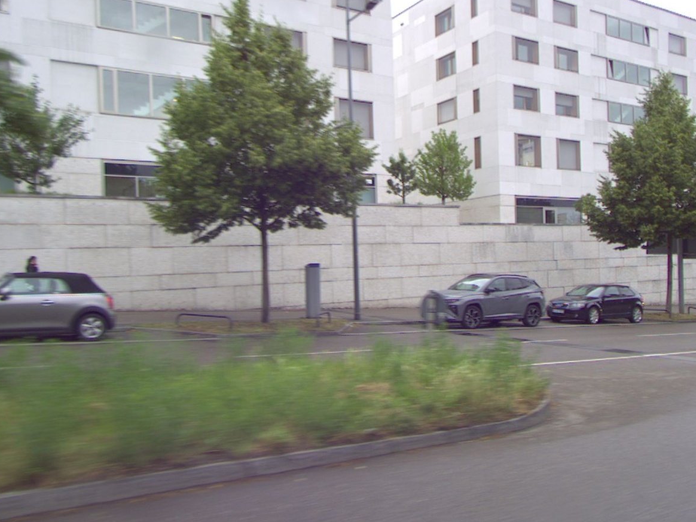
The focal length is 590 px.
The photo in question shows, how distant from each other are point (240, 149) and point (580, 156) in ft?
104

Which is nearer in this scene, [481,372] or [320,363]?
[481,372]

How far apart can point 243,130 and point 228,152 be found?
0.69 metres

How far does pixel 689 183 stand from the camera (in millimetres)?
23600

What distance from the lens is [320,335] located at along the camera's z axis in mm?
14655

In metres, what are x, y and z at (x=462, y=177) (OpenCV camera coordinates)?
(6.42, -4.51, 33.32)

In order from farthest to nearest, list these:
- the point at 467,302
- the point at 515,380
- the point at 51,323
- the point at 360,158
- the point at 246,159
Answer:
the point at 467,302 → the point at 360,158 → the point at 246,159 → the point at 51,323 → the point at 515,380

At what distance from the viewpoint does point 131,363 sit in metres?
5.84

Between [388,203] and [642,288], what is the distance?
1915 cm

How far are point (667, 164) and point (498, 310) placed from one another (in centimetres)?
1061

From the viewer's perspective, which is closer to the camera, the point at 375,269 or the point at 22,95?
the point at 22,95

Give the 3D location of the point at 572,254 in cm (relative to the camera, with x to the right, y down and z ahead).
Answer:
(1219, -36, 3237)

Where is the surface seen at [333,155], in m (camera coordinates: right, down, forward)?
(-0.37, -2.47, 14.35)

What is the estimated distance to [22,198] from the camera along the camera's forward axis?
18.3 m

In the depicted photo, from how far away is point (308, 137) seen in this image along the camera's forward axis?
15.0 meters

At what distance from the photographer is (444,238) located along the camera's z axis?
27.5m

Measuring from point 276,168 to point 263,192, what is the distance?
3374 millimetres

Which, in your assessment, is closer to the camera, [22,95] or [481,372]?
[22,95]

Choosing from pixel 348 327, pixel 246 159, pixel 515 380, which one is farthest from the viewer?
pixel 348 327

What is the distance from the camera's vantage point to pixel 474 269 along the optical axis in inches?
1124

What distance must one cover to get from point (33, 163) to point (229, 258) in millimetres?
7182

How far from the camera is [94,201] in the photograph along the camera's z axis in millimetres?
19384

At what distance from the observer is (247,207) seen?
18.2 m
